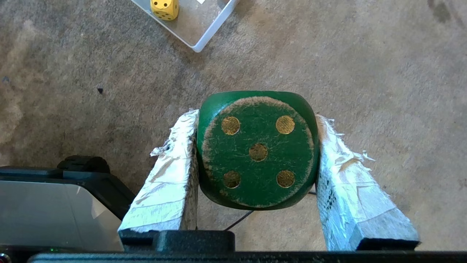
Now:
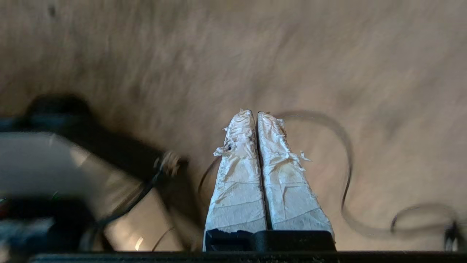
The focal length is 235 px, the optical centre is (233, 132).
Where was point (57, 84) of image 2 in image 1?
[86, 149]
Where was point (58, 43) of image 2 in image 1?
[97, 116]
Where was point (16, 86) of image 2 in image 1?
[51, 148]
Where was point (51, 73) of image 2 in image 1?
[84, 139]
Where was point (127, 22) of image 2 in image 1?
[158, 102]
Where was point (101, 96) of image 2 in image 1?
[122, 163]
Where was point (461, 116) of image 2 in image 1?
out of view
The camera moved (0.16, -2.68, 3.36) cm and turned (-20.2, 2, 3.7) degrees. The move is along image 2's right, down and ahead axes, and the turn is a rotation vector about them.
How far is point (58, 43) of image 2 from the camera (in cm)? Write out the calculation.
In image 1: (97, 116)
Lens distortion: small
Without the rotation = (97, 116) rotated by (20.2, -2, -3.7) degrees = (70, 36)
Shift in x = 70 - 58 = 12 px
Pixels from centre = 70 - 233 = -163 px
Depth = (focal length * move right - pixels from centre * move ahead) / shift = (235 * 0.16 - (-163) * 3.36) / 12 = (37.6 - (-547.68)) / 12 = 585.28 / 12 = 48.8 cm
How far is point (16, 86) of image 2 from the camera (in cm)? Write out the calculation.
In image 1: (51, 148)
Lens distortion: small
Without the rotation = (51, 148) rotated by (20.2, -2, -3.7) degrees = (30, 76)
Shift in x = 30 - 16 = 14 px
Pixels from centre = 30 - 233 = -203 px
Depth = (focal length * move right - pixels from centre * move ahead) / shift = (235 * 0.16 - (-203) * 3.36) / 14 = (37.6 - (-682.08)) / 14 = 719.68 / 14 = 51.4 cm
